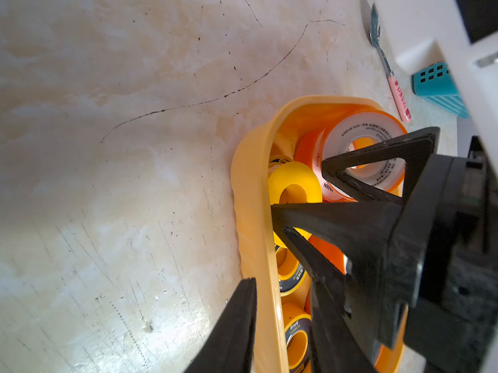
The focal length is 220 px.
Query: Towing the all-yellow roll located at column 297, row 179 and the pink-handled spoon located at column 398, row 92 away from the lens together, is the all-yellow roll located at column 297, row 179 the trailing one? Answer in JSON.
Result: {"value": "yes"}
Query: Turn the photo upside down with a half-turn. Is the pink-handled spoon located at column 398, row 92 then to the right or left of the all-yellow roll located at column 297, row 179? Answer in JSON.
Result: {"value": "left"}
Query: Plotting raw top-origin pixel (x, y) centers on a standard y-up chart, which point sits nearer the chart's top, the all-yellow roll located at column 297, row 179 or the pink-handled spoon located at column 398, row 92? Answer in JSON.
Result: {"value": "the all-yellow roll"}
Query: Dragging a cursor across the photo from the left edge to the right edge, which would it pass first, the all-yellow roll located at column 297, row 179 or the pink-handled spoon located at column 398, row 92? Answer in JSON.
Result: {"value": "the all-yellow roll"}
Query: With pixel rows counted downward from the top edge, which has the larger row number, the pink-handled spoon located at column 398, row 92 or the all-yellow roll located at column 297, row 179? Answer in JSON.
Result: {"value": "the all-yellow roll"}
